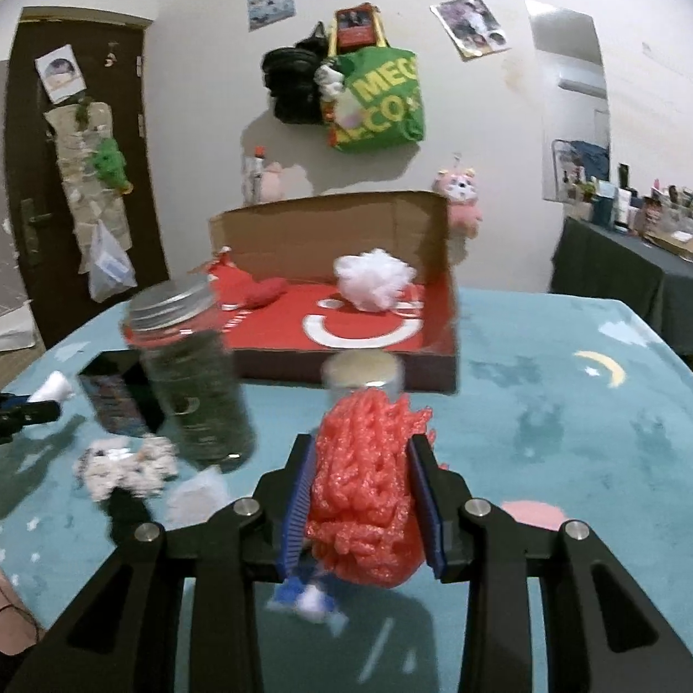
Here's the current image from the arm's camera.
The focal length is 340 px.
For someone standing opposite the camera and facing it, is the red soft ball to their left or right of the white puff? Format: JSON
=> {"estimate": "right"}
If the robot finishes with the metal lid and moves on to the white puff, is its sideways motion in the image to the left or right? Format: JSON
=> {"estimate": "right"}
Working up from the photo's lower edge, would the metal lid be met later than the white striped plush? Format: JSON
=> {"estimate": "yes"}
Is a small rightward camera yaw a good way to centre the metal lid? Format: JSON
=> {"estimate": "no"}
Does the white striped plush fall short of being as far from the camera as the white puff? Format: JSON
=> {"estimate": "yes"}
A vertical line sweeps across the photo from right to left. Which does it reach last, the white striped plush or the red soft ball? Format: JSON
=> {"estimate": "the white striped plush"}
